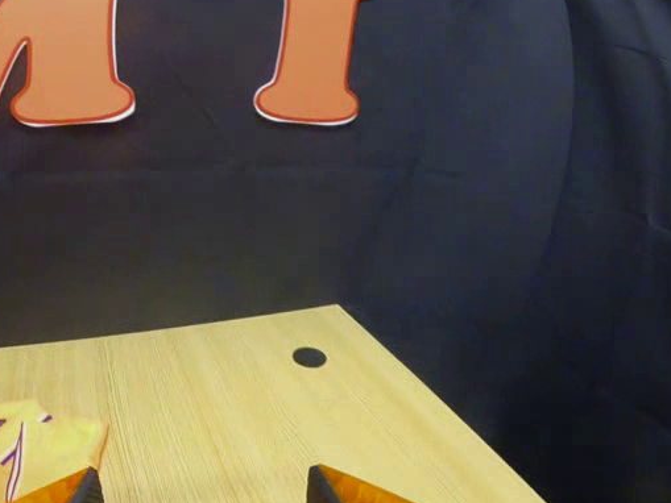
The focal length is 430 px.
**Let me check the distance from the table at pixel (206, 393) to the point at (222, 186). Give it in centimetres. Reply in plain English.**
Between the table at pixel (206, 393) and the point at (222, 186), the distance is 31 centimetres.

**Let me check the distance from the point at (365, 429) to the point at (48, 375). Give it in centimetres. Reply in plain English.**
Between the point at (365, 429) and the point at (48, 375), the distance is 44 centimetres.

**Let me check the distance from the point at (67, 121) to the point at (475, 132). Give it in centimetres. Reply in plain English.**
Between the point at (67, 121) and the point at (475, 132), the distance is 60 centimetres.

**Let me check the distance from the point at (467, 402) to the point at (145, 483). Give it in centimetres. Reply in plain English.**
Between the point at (467, 402) and the point at (145, 483), the distance is 61 centimetres.

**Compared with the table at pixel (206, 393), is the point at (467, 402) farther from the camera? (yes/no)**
yes

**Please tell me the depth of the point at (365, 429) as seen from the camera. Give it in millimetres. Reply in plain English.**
The depth of the point at (365, 429) is 494 millimetres.

